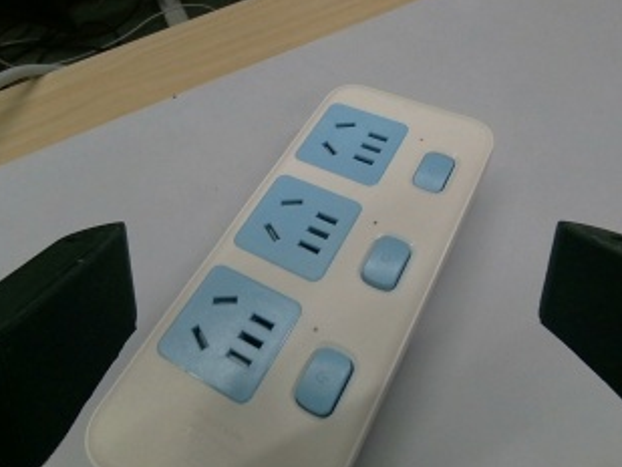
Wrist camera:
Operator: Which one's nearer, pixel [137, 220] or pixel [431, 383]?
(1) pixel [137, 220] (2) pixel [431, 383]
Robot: 2
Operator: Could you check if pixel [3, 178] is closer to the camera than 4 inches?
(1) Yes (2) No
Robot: 2
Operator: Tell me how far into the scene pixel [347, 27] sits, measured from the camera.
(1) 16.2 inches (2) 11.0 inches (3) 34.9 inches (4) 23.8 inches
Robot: 2
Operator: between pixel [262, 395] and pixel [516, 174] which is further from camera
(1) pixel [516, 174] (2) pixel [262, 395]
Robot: 1
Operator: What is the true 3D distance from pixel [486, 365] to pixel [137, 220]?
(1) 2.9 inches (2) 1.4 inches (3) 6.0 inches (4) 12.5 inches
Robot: 3
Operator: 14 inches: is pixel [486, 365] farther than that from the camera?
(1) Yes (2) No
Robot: 2
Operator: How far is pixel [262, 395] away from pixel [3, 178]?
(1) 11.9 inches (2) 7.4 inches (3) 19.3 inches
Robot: 2
